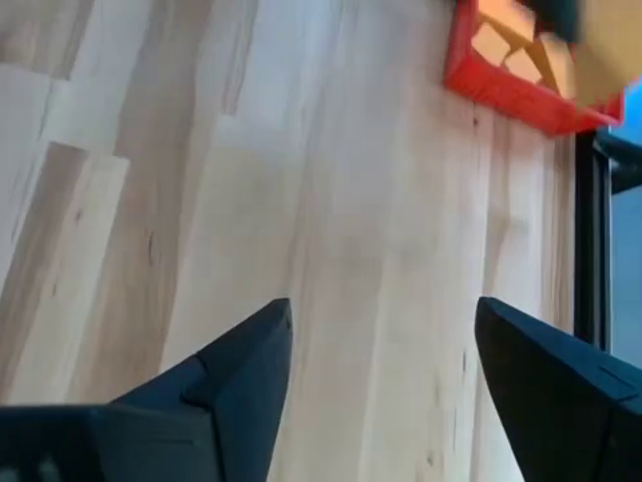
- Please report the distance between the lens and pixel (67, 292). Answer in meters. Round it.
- I'd estimate 0.25 m.
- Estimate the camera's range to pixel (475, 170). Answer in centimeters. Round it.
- I'd say 36 cm.
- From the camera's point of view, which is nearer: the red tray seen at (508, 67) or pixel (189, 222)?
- That's pixel (189, 222).
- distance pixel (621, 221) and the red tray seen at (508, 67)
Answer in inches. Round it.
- Straight line: 65 in.
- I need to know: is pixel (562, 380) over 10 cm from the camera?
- nope
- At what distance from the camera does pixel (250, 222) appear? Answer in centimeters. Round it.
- Approximately 29 cm.
